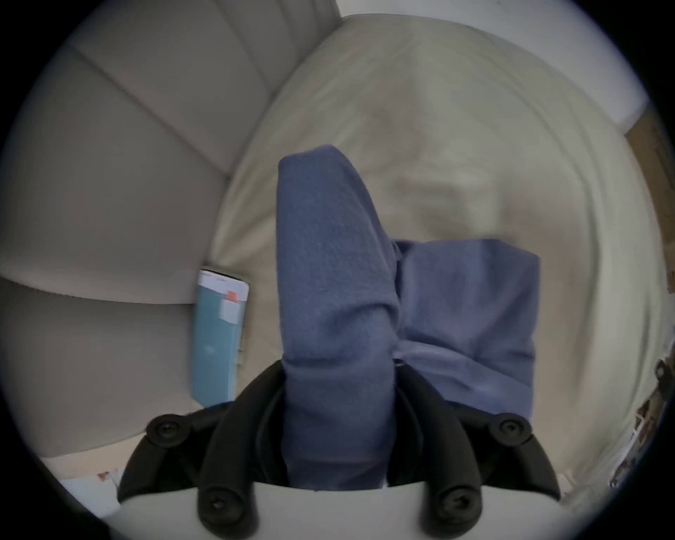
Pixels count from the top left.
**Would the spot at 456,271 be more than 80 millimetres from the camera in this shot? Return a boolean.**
true

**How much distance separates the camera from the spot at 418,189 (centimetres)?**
Close to 16.1 centimetres.

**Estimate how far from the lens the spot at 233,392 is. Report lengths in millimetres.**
Close to 169 millimetres.

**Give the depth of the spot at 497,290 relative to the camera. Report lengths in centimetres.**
It's 14.7 centimetres away.

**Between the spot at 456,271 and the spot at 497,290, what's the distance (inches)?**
Estimated: 1.9 inches.

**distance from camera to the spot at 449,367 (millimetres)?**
About 148 millimetres.

